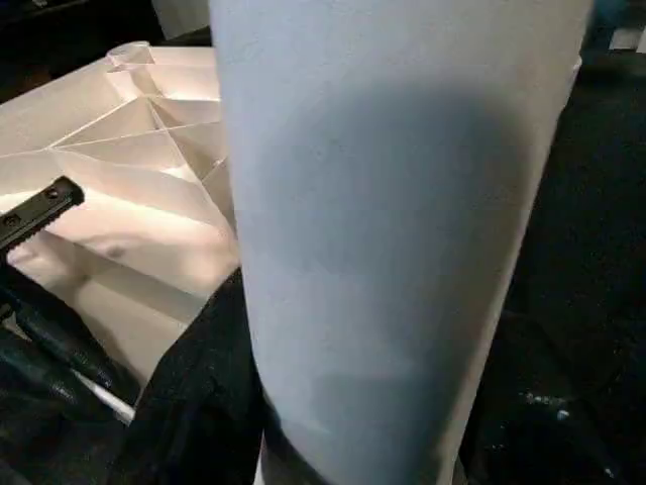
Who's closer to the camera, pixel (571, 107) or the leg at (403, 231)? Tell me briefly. Closer: the leg at (403, 231)
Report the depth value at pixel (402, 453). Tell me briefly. Depth: 6.6 cm.
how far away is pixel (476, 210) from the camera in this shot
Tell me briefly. The depth is 4.7 cm.
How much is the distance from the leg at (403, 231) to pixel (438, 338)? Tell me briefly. roughly 1.9 cm
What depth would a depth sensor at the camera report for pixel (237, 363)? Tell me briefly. Close to 6.8 cm.
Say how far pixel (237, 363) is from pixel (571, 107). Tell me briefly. About 43.2 cm, straight-line.
